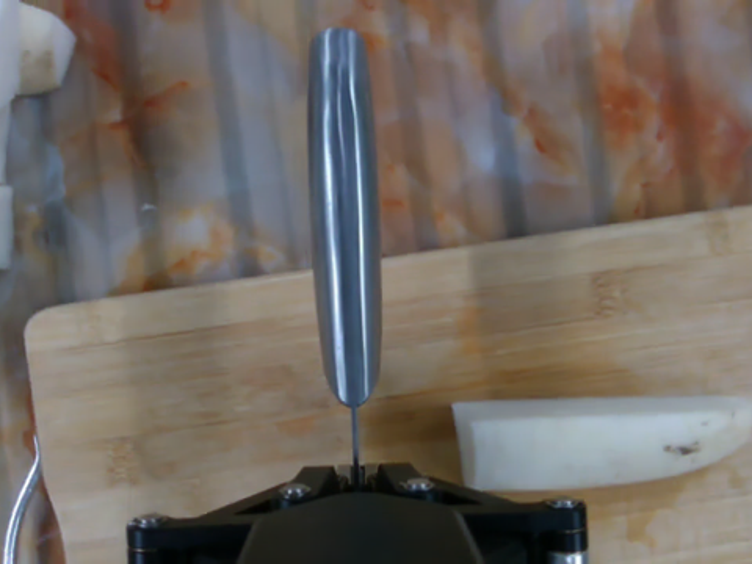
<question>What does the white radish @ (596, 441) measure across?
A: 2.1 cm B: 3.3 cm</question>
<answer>B</answer>
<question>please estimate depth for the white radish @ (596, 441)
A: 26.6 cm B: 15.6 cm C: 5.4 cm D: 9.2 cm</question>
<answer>A</answer>
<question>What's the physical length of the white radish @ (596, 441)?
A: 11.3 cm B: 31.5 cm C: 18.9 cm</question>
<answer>A</answer>
